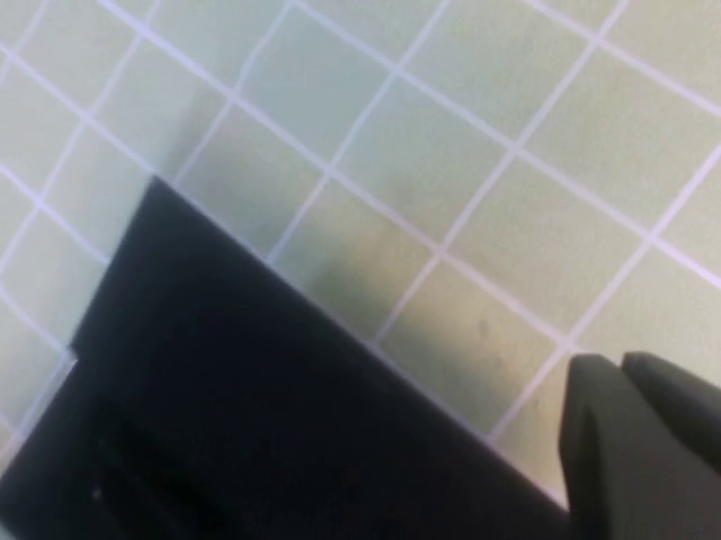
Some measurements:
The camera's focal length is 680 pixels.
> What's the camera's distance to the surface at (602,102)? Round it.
That's 21 cm.
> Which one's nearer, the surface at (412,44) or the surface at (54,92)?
Pretty sure it's the surface at (412,44).
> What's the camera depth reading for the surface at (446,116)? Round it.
The camera is 23 cm from the surface at (446,116).
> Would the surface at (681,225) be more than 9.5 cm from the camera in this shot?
yes
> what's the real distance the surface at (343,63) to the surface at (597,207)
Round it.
Estimated: 10 cm.
